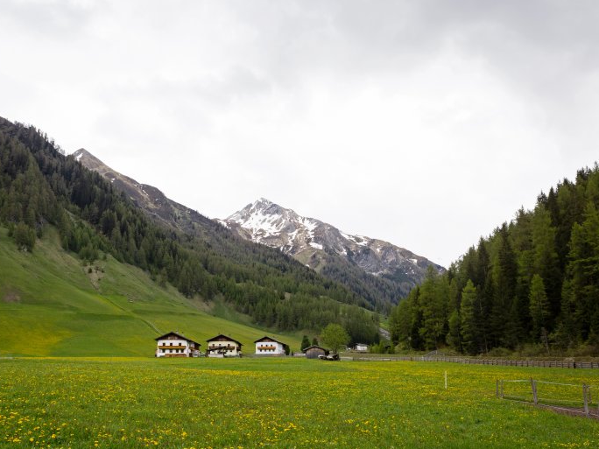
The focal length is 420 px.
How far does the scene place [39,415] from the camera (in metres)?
18.1

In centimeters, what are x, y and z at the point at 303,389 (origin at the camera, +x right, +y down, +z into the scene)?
(29, 1338, 3360)

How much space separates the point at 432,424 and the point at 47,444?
16995 millimetres

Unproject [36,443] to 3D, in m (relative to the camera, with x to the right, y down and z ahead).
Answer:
(-8.84, 7.35, 13.68)

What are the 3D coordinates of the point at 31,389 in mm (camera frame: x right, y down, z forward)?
(-17035, 10454, 25843)

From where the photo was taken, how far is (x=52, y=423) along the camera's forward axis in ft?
54.3

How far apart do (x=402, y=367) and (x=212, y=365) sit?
32156mm

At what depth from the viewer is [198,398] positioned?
86.7 feet

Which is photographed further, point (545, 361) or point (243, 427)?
point (545, 361)

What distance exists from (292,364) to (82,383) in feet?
159

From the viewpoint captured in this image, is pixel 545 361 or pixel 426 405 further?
pixel 545 361

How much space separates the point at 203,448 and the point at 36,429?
6.58 metres

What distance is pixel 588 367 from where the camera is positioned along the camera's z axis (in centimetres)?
5951

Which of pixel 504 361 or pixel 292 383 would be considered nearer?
pixel 292 383

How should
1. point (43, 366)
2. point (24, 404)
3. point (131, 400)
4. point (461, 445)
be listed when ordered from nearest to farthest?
point (461, 445), point (24, 404), point (131, 400), point (43, 366)

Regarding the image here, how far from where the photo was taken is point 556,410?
86.3 ft

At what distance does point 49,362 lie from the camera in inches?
2319

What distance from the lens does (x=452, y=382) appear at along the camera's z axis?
43.8 meters

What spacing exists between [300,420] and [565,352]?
7506 cm

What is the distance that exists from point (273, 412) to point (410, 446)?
8.57 meters

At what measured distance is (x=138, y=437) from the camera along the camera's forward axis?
15.5 metres

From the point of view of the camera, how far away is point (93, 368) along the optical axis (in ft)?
163

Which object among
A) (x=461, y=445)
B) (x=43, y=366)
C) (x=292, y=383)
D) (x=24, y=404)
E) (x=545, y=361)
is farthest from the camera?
(x=545, y=361)
